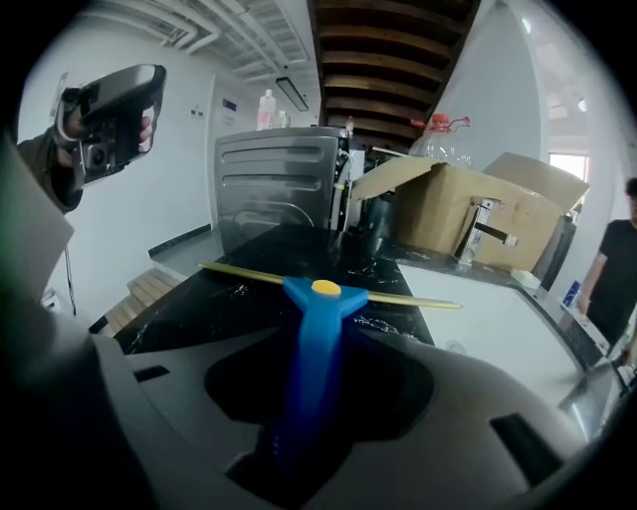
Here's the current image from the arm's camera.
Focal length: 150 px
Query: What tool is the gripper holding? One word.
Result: squeegee
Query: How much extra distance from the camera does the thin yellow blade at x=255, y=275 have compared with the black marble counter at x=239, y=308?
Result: About 0.039 m.
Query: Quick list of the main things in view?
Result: squeegee, cardboard box, faucet, sink, black counter, metal appliance, plastic bottles, person
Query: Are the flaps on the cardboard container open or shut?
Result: open
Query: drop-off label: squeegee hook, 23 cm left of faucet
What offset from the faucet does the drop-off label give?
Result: 23 cm
